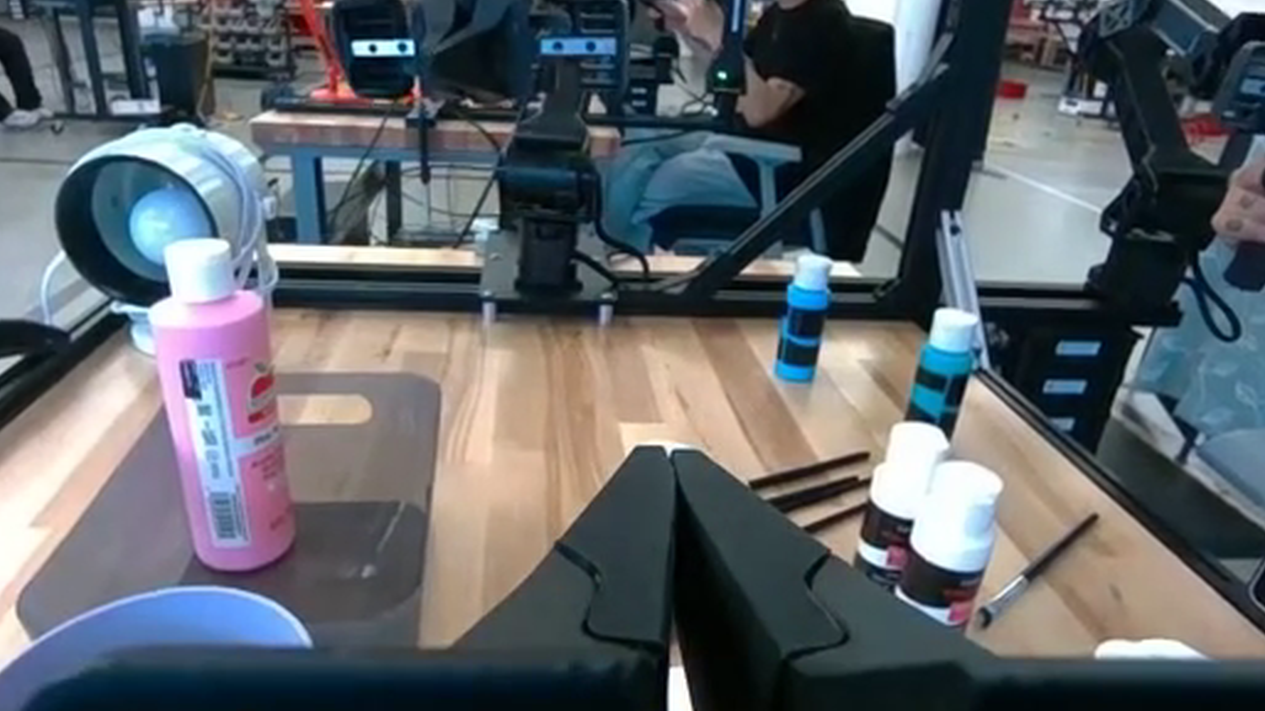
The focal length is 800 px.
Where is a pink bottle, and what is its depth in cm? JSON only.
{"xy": [210, 318], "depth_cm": 35.4}
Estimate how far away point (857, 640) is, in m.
0.058
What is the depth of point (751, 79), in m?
1.886
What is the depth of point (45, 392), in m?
0.569
